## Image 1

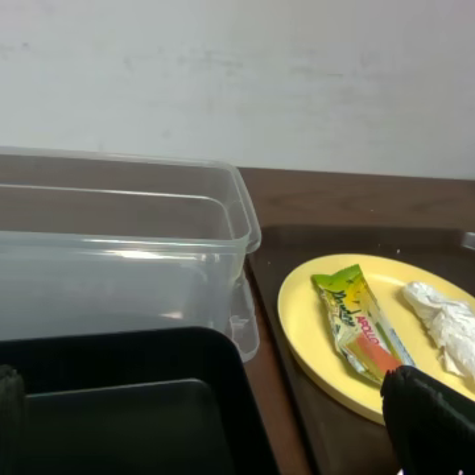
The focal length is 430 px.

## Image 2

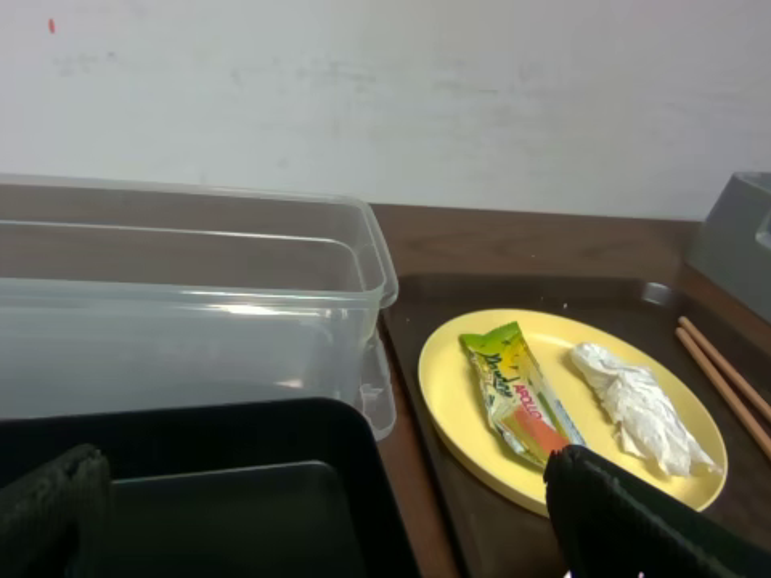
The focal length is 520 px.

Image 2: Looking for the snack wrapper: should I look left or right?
right
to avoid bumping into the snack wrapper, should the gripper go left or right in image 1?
left
